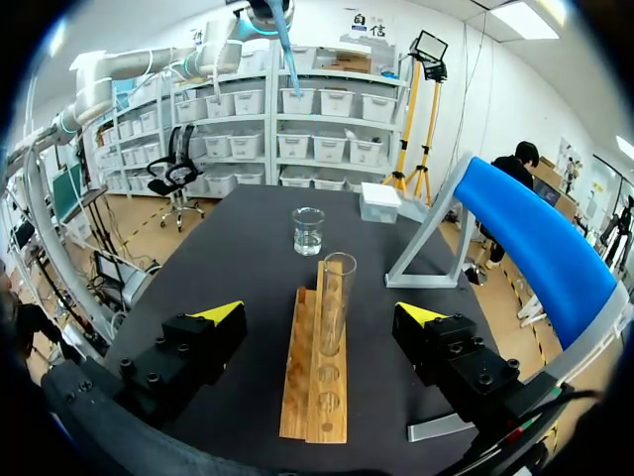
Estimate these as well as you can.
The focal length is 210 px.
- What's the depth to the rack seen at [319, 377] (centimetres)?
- 16.5 cm.
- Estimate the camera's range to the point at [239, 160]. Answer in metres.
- 1.821 m.
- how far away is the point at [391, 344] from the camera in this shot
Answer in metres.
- 0.275 m.
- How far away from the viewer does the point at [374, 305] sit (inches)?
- 13.4 in.
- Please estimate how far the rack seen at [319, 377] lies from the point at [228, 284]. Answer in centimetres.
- 26.0 cm.
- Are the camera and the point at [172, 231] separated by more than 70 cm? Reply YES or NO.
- YES.
